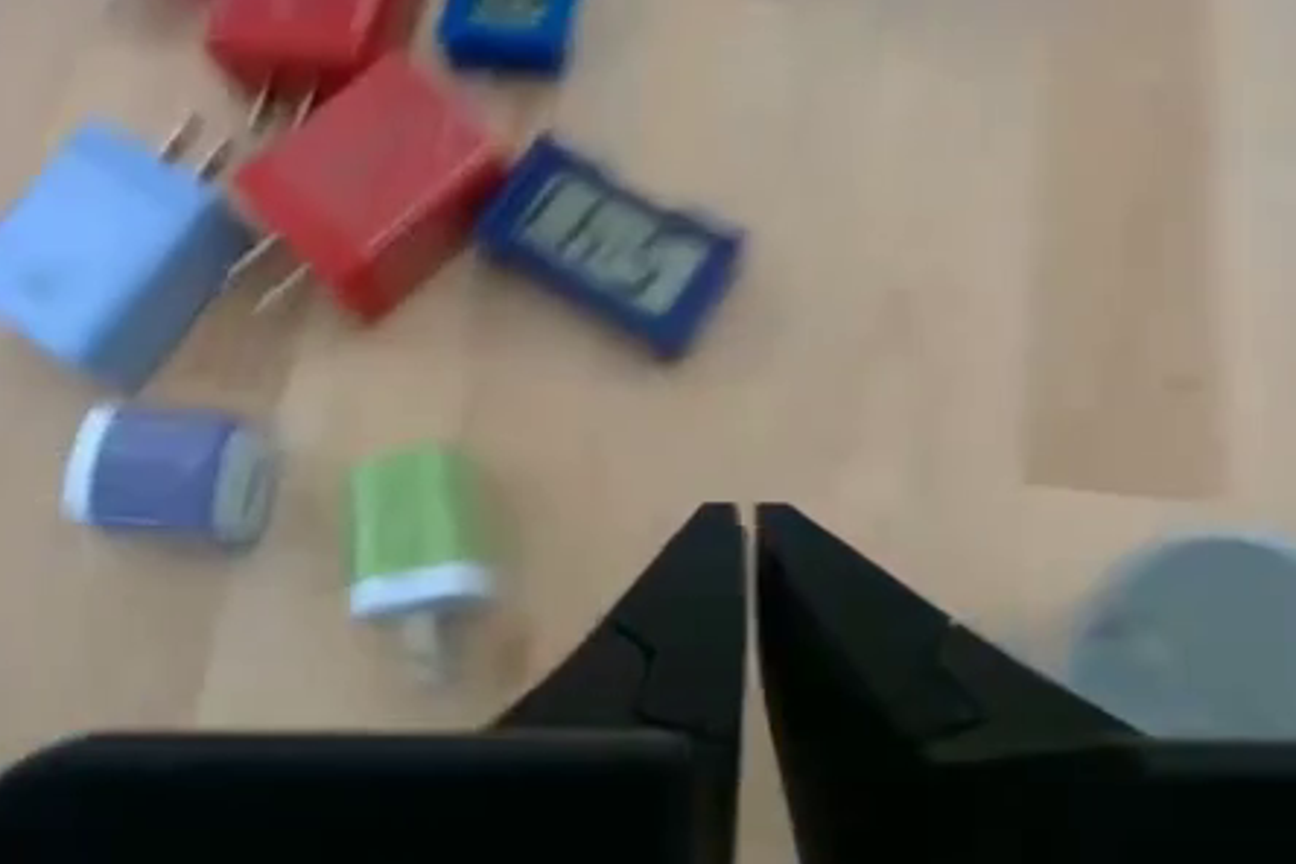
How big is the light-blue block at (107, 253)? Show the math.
Physical span ≈ 5.6 cm
Edge pixels: (35, 344), (183, 160)
Span in the image = sqrt((183 - 35)^2 + (344 - 160)^2) = 236 px
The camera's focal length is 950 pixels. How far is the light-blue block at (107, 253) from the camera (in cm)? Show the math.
Depth = focal length * physical span / span in the image = 950 * 5.6 / 236 = 22.5 cm
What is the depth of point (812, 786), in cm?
8.0
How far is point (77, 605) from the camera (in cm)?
23.2
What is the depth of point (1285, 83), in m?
0.258
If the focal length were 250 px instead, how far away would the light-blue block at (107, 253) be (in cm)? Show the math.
Depth = focal length * physical span / span in the image = 250 * 5.6 / 236 = 5.9 cm
